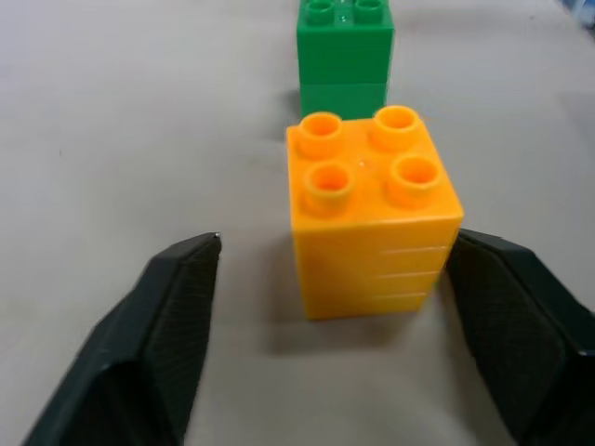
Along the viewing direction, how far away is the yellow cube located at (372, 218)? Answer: 68 millimetres
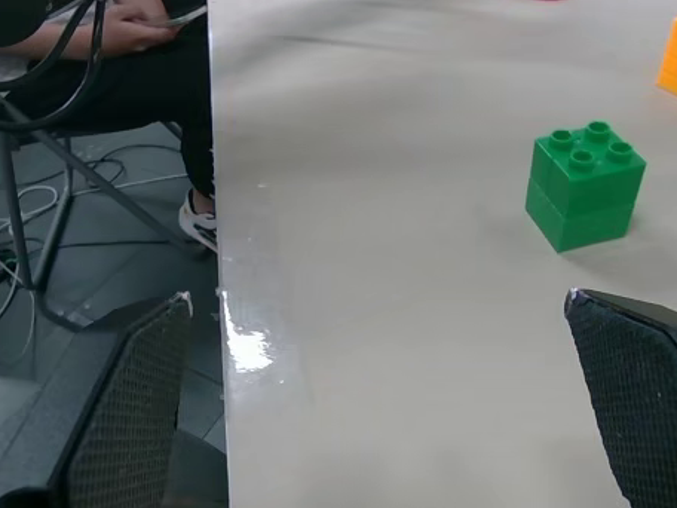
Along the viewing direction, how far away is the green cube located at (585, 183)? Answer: 223 millimetres
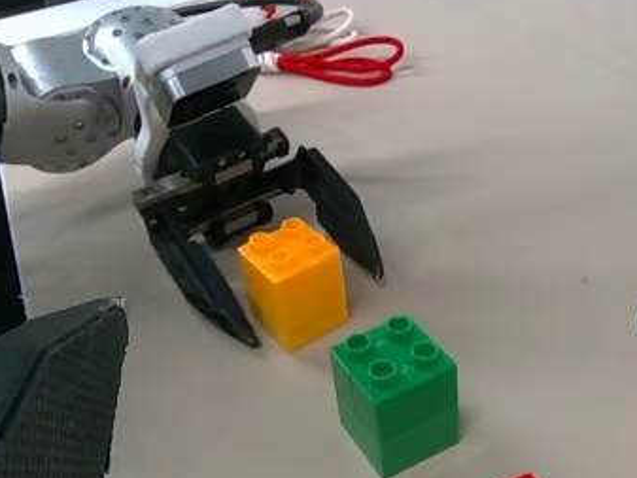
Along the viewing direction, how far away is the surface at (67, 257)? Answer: 384 millimetres
